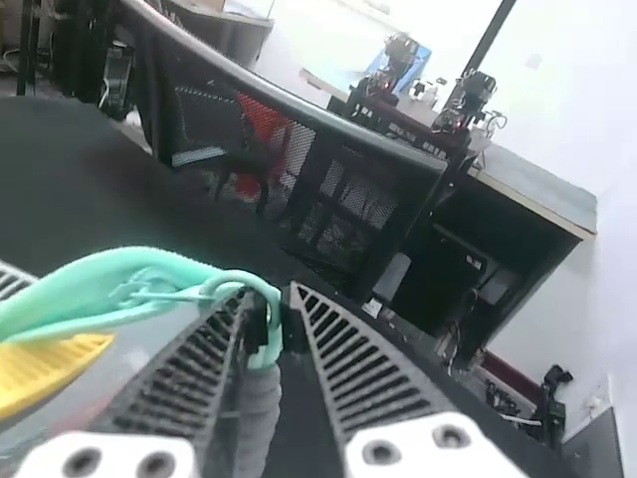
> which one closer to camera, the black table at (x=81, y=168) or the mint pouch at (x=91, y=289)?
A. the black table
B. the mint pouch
B. the mint pouch
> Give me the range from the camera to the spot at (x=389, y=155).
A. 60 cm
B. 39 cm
A. 60 cm
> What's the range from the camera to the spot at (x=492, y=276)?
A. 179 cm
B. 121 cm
A. 179 cm
